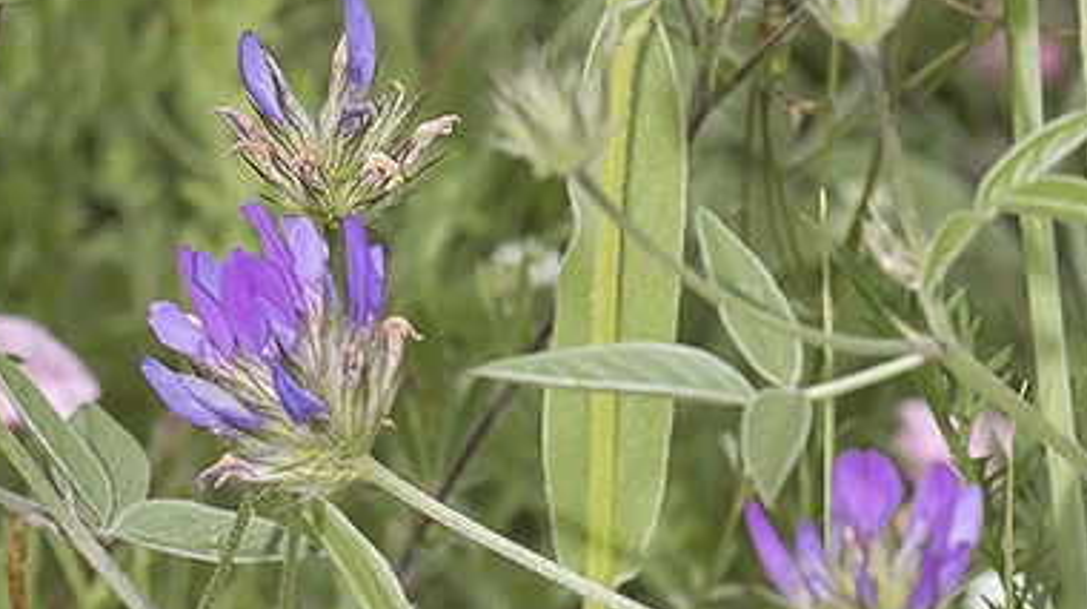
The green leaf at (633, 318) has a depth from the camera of 55.7 centimeters.
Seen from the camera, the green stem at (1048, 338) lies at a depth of 54.4 centimeters.
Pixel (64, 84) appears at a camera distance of 70.8 centimeters.
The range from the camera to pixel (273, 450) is 49.8 centimeters.
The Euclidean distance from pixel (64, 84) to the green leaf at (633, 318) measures 17.9 centimeters.
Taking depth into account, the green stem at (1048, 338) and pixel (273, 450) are 10.2 centimeters apart.
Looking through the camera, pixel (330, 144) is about 50.8 centimeters away.
